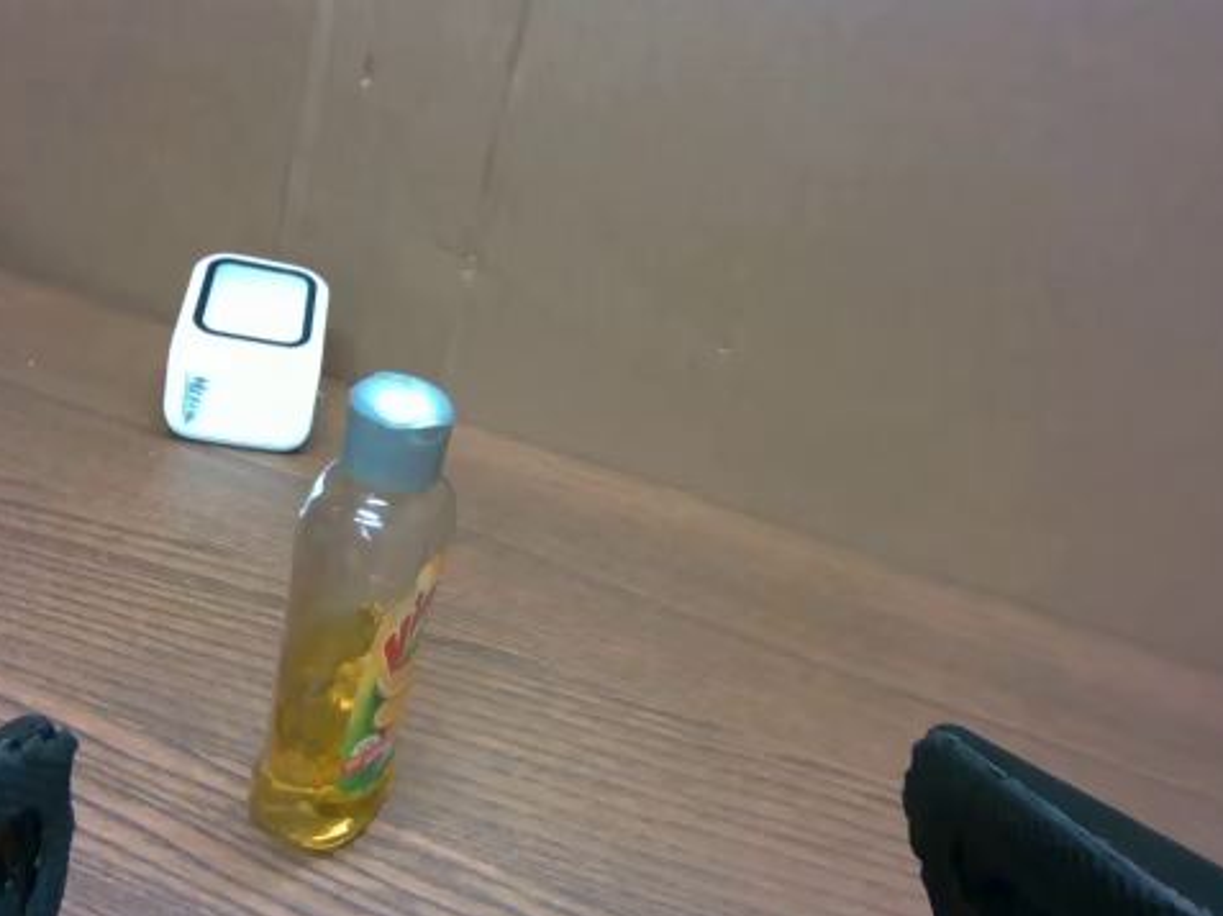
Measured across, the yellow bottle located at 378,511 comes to 1.6 inches.
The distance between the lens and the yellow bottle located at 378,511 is 9.5 inches.
